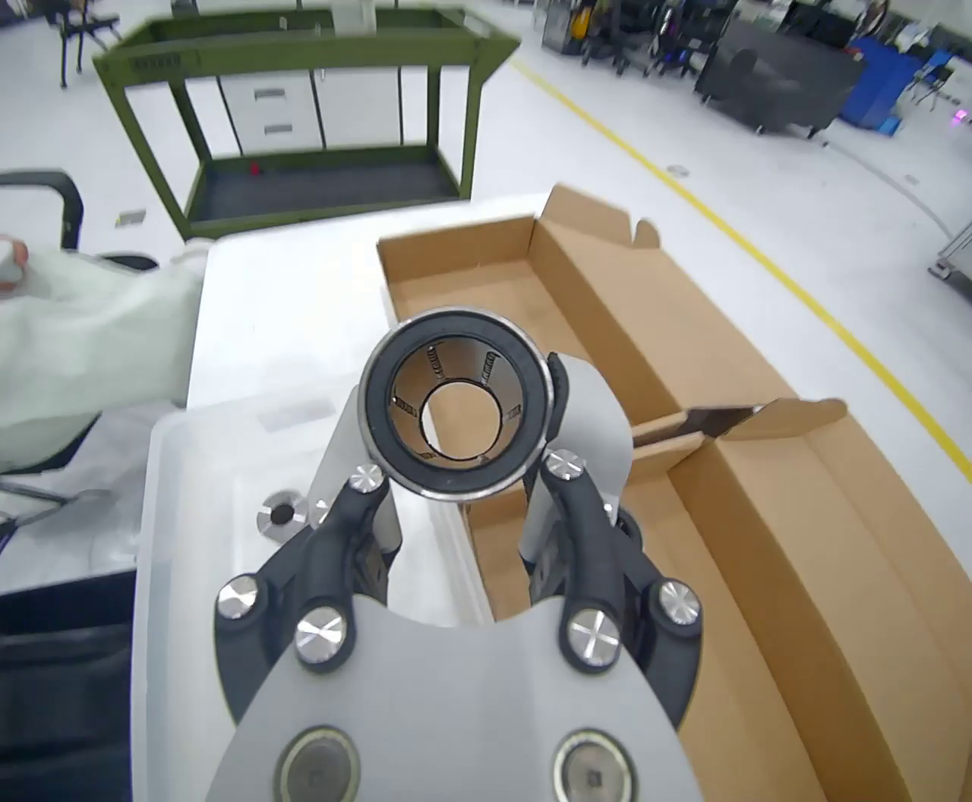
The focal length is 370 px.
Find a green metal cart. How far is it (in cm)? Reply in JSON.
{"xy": [247, 191], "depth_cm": 91.7}
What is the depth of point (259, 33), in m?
0.739
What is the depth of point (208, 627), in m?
0.266
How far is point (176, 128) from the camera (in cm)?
194.6
